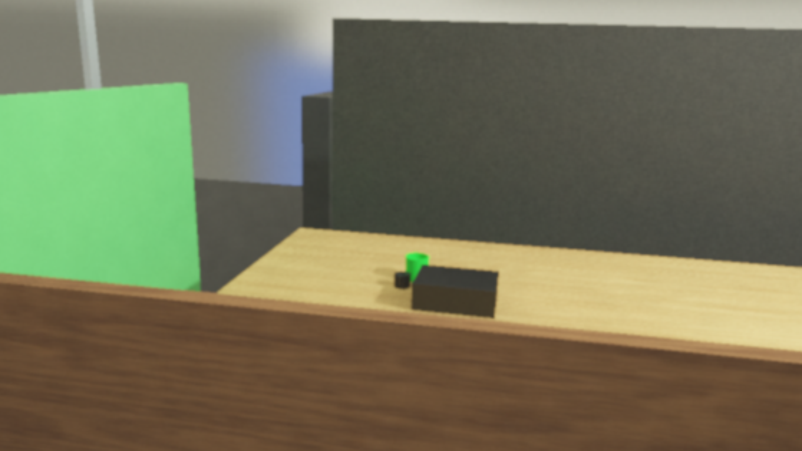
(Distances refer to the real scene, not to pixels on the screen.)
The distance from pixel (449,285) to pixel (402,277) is 110 mm.
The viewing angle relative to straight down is 75°.
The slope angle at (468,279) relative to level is 0°.
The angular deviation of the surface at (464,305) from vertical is 0°.
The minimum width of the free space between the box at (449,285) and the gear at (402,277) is 16 mm.
